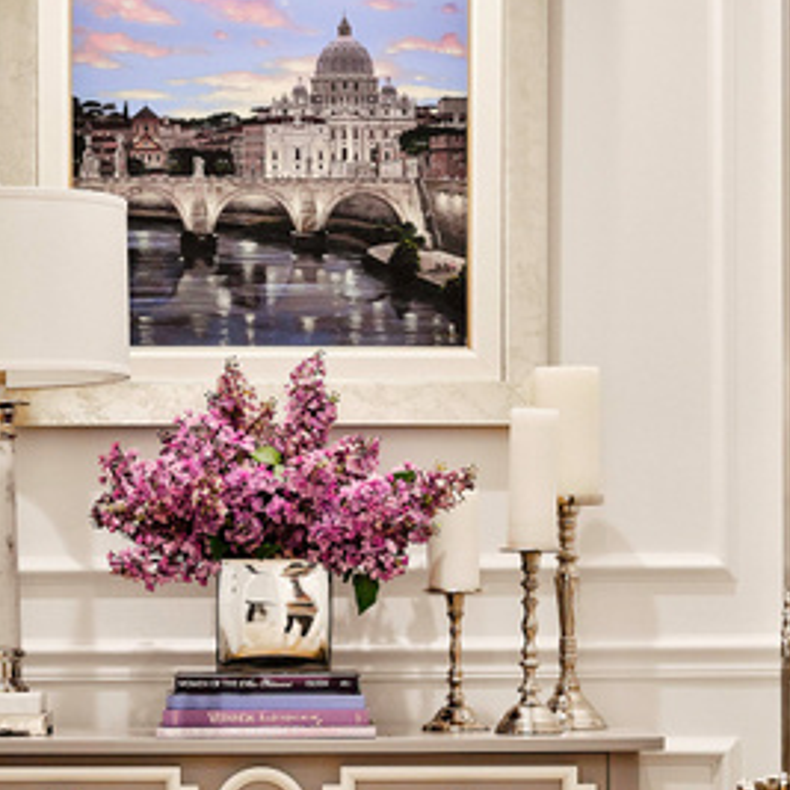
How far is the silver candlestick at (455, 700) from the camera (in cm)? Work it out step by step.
Endpoints: (454, 592), (453, 734)
Real size ≈ 21.9 cm
Size in the image = sqrt((454 - 453)^2 + (734 - 592)^2) = 142 px
Focal length ≈ 1940 px
Depth = focal length * real size / size in the image = 1940 * 21.9 / 142 = 299.2 cm
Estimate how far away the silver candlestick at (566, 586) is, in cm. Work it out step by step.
Endpoints: (559, 499), (587, 732)
Real size ≈ 36.4 cm
Size in the image = sqrt((587 - 559)^2 + (732 - 499)^2) = 235 px
Depth = focal length * real size / size in the image = 1940 * 36.4 / 235 = 300.5 cm
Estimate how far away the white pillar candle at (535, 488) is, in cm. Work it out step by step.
Endpoints: (533, 406), (531, 552)
Real size ≈ 22.2 cm
Size in the image = sqrt((533 - 531)^2 + (552 - 406)^2) = 146 px
Depth = focal length * real size / size in the image = 1940 * 22.2 / 146 = 295.0 cm
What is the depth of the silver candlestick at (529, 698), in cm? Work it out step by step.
Endpoints: (529, 550), (528, 737)
Real size ≈ 28.6 cm
Size in the image = sqrt((529 - 528)^2 + (737 - 550)^2) = 187 px
Depth = focal length * real size / size in the image = 1940 * 28.6 / 187 = 296.7 cm
